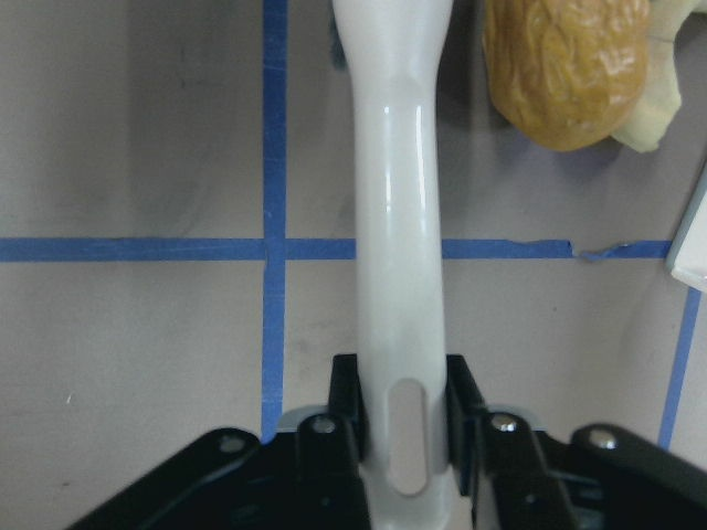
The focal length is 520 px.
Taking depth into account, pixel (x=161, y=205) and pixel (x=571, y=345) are 218 millimetres apart.
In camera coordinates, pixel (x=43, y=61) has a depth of 193 millimetres.
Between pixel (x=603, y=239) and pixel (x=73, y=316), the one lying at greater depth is pixel (x=603, y=239).
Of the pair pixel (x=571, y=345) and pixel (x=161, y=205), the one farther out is pixel (x=571, y=345).
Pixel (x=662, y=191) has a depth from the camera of 271 millimetres.
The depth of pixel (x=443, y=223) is 246 millimetres.
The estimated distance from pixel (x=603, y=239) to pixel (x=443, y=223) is 90 millimetres.
